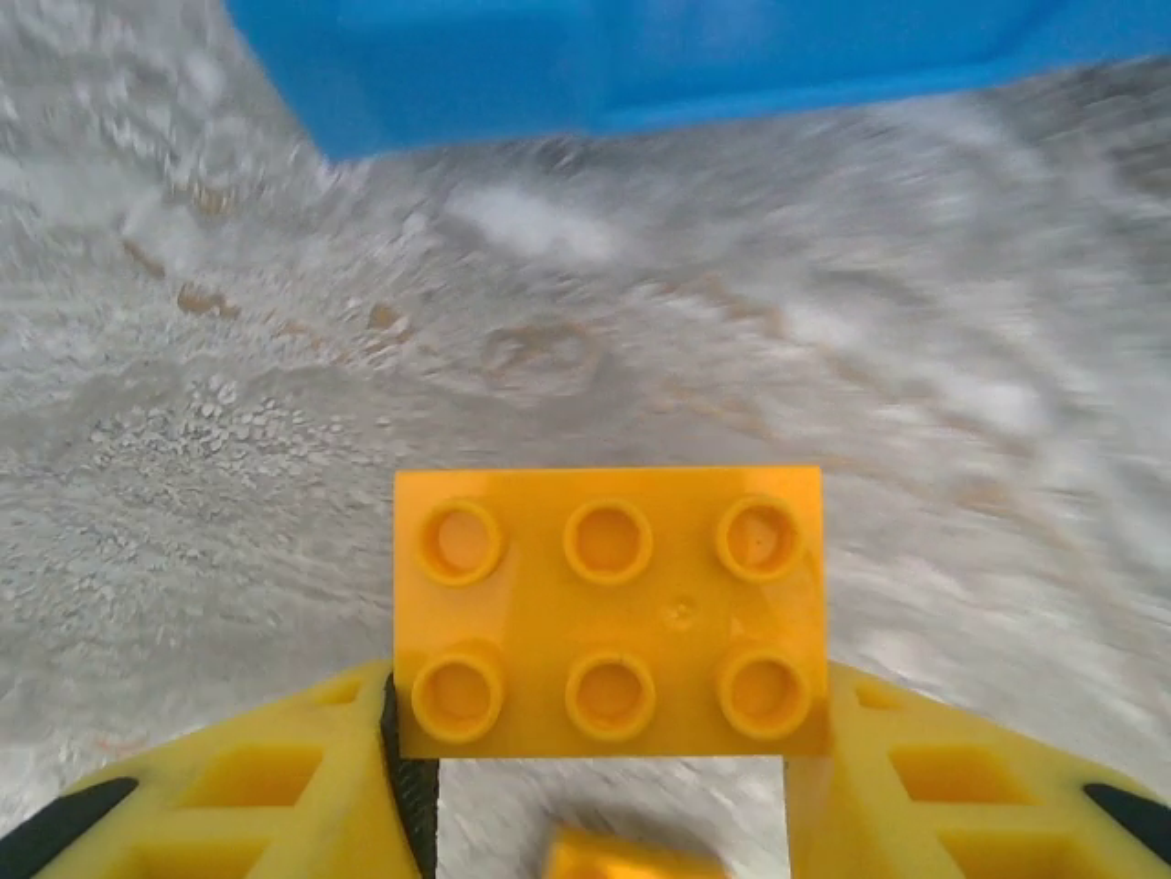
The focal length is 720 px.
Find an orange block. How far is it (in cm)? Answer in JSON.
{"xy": [632, 612], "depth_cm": 7.7}
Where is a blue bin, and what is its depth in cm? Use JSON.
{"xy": [379, 74], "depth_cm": 9.2}
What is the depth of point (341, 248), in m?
0.136
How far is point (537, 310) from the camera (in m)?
0.136
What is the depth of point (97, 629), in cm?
12.8
